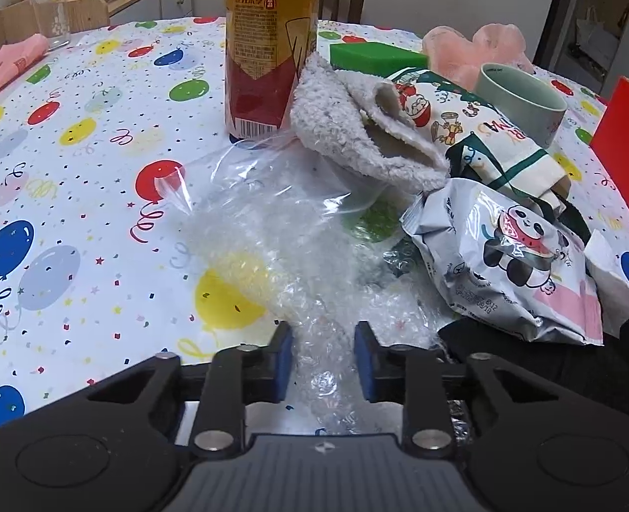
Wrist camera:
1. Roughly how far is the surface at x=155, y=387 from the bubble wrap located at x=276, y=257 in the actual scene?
13.4 centimetres
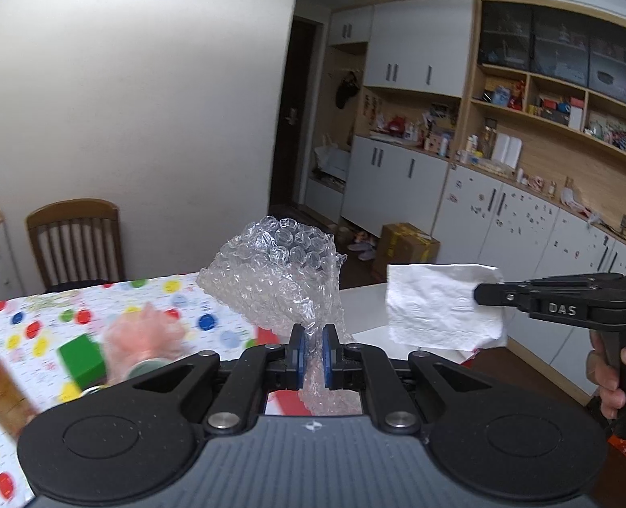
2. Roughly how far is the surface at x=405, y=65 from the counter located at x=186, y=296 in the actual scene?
225.6 centimetres
